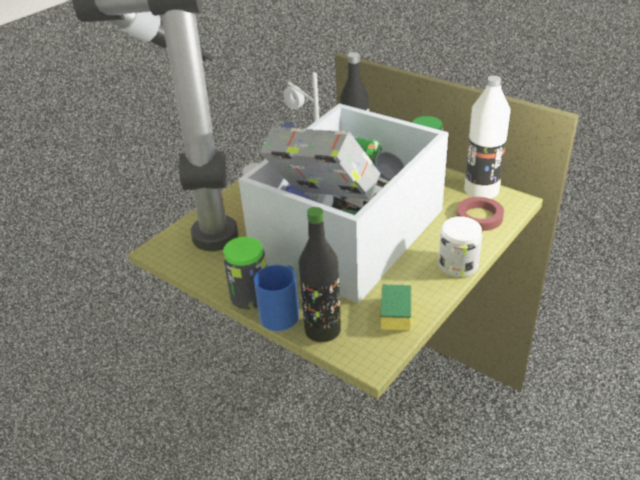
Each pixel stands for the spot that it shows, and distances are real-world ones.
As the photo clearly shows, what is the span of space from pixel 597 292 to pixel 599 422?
640mm

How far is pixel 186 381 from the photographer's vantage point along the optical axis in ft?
8.012

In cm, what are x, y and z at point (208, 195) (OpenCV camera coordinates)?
(-25.5, -10.2, 156.5)

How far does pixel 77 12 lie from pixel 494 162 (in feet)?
3.349

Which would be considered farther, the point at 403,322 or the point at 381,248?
the point at 381,248

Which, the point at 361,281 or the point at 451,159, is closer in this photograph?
the point at 361,281

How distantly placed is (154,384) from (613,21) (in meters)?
4.151

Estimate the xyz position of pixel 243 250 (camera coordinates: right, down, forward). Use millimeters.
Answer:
(-158, 22, 1413)

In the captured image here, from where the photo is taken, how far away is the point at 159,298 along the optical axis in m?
2.794

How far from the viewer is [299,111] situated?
13.174 feet

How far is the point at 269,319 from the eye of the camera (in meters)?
1.404

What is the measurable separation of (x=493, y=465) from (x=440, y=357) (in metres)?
0.459

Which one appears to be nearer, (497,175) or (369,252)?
(369,252)

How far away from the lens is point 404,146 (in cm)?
167.0

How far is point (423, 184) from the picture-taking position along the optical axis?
1.570 m

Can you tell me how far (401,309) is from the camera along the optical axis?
4.576 ft

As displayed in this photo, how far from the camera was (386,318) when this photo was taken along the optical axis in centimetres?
138.8
